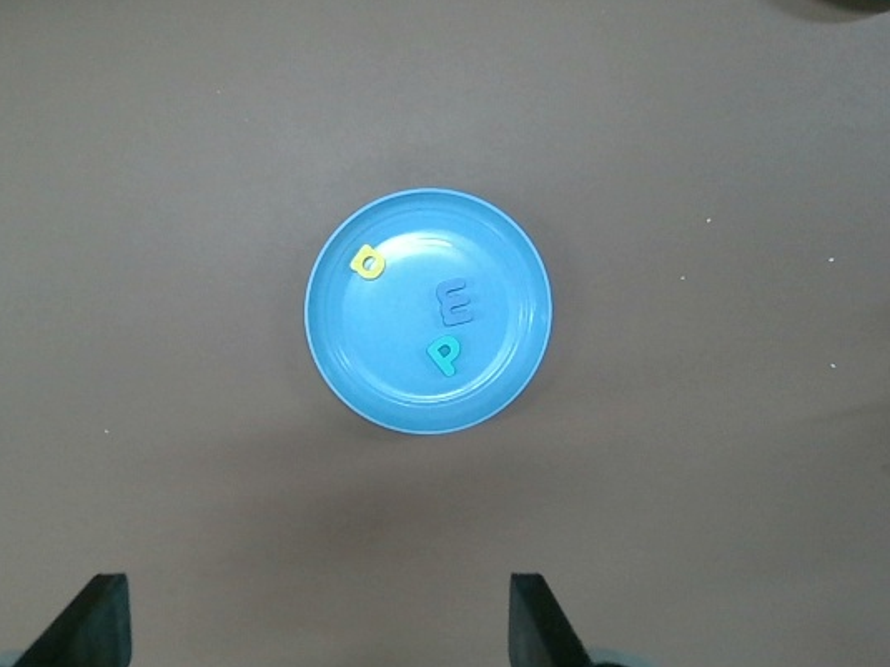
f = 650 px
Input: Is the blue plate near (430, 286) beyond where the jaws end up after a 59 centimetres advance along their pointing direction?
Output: Nope
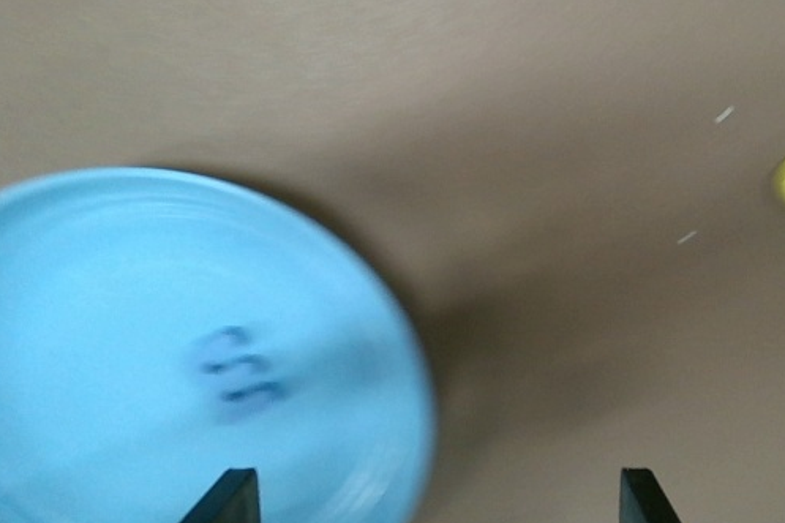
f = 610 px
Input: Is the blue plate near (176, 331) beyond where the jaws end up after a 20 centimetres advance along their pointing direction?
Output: Nope
